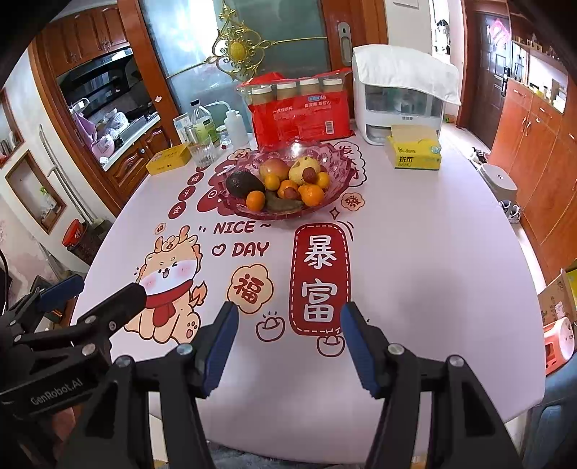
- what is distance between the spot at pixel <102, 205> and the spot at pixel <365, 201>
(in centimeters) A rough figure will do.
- 159 centimeters
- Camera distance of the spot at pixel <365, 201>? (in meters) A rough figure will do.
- 0.43 meters
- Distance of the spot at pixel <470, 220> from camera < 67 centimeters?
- yes
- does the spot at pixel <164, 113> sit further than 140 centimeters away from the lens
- no
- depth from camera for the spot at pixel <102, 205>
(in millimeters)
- 1086 millimeters
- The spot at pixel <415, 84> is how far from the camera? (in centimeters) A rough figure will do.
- 35 centimeters
